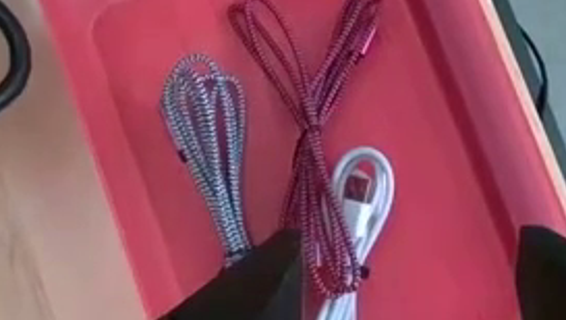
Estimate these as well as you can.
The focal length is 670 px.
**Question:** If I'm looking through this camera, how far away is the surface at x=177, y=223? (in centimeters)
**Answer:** about 35.0 cm

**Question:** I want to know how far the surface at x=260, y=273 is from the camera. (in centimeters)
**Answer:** about 8.8 cm

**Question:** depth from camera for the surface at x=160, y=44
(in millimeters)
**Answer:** about 360 mm

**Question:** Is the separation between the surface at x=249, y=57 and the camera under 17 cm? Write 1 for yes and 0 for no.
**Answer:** 0

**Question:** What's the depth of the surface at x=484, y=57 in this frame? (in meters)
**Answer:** about 0.327 m

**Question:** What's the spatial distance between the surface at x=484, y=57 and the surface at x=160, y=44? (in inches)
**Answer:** about 6.6 in

